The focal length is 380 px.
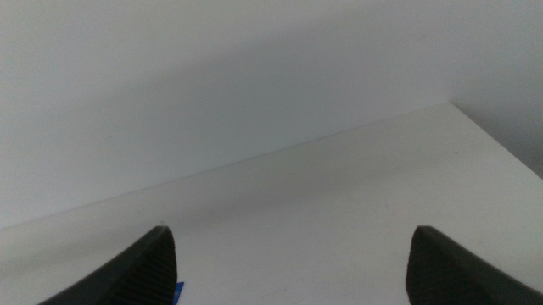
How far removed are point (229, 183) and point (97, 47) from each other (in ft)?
0.930

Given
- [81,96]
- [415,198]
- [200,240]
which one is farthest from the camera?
[81,96]

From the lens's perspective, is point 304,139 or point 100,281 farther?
point 304,139

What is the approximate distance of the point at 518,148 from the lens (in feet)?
2.113

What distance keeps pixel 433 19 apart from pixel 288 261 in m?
0.398

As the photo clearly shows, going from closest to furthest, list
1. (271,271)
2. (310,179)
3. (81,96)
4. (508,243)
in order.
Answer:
(508,243), (271,271), (310,179), (81,96)

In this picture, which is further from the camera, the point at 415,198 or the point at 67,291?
the point at 415,198

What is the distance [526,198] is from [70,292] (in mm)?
415

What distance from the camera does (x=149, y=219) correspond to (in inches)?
23.22

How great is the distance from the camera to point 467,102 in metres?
0.606

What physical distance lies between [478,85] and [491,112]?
0.056 metres

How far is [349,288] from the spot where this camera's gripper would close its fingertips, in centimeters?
25.5

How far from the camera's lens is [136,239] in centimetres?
55.1

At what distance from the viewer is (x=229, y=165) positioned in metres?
0.670

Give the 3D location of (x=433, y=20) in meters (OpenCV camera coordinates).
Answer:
(0.238, -0.190, 0.547)

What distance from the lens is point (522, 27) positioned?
1.801ft

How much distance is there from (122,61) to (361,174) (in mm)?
388

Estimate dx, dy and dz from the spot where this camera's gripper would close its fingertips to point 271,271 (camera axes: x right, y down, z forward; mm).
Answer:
(-2, 90, 281)

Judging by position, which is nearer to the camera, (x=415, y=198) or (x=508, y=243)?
(x=508, y=243)

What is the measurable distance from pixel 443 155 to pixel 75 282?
19.71 inches

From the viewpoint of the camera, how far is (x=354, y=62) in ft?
1.896

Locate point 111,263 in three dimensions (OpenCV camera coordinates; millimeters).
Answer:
(-37, 26, 92)

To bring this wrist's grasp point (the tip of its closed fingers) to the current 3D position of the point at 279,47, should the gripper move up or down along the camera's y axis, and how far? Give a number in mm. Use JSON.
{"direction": "up", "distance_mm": 190}

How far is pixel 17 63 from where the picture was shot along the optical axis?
0.585 metres

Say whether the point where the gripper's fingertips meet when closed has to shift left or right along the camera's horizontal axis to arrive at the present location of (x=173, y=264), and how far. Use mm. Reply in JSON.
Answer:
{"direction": "left", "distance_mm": 35}

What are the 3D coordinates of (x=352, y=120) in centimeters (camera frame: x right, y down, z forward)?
(14.1, -5.5, 62.5)

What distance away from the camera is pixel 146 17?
0.549m
